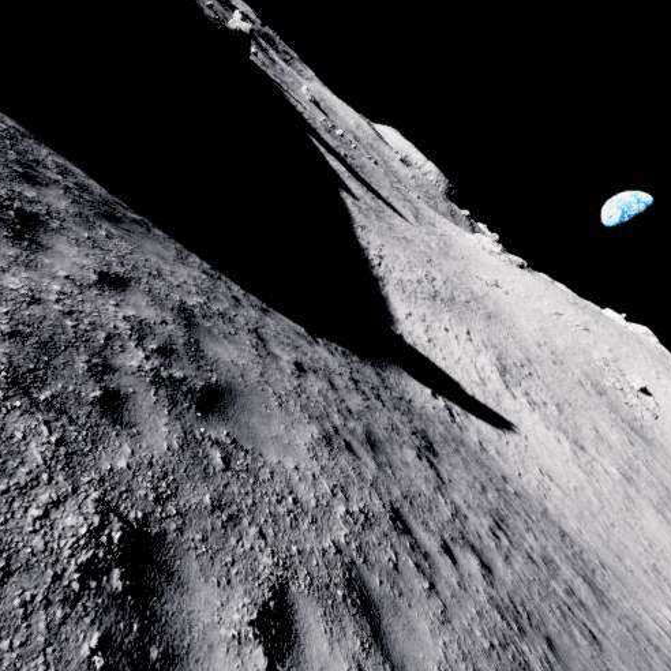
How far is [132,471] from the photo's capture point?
298cm

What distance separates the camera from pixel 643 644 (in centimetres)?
962

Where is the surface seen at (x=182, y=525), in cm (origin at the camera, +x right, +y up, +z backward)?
(-105, -131, -293)

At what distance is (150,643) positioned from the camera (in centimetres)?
215

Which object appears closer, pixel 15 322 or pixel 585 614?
pixel 15 322

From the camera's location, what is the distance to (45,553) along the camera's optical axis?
2.10m

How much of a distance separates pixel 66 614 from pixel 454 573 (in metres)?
5.09

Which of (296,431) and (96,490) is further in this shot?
(296,431)

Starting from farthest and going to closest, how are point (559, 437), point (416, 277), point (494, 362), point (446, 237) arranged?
1. point (446, 237)
2. point (416, 277)
3. point (494, 362)
4. point (559, 437)

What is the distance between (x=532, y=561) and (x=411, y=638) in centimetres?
681

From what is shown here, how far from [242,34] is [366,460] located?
80.9 metres

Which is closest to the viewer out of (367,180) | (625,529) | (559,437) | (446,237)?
(625,529)

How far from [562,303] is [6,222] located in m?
73.9

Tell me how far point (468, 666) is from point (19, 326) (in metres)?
4.92

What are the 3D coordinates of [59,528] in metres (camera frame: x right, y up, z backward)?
(-1.46, -1.02, -2.25)

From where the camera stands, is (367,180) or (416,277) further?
(367,180)

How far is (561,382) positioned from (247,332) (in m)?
38.7

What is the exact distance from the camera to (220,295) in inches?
333

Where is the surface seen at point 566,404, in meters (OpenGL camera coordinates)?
(18.18, -5.49, -34.56)

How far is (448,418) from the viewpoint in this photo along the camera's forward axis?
1815 centimetres

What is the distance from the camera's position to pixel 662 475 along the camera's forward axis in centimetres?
3304

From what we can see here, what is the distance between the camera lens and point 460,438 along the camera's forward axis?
53.8ft

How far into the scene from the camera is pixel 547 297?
67.5 metres
